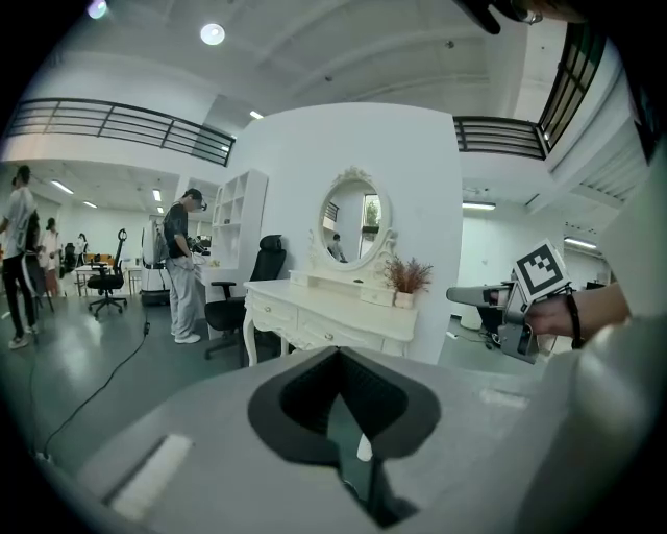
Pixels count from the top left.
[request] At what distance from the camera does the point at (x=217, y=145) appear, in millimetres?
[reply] The camera is 2466 millimetres from the point at (x=217, y=145).
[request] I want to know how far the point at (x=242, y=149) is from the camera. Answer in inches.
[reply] It's roughly 90.3 inches from the lens.
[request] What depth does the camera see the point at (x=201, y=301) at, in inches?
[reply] 53.3 inches from the camera.
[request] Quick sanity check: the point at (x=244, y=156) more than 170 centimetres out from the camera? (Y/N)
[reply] Y
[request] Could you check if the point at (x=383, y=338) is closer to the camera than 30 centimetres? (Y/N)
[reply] N
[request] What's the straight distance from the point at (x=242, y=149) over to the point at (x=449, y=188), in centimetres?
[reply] I get 335.4 centimetres.
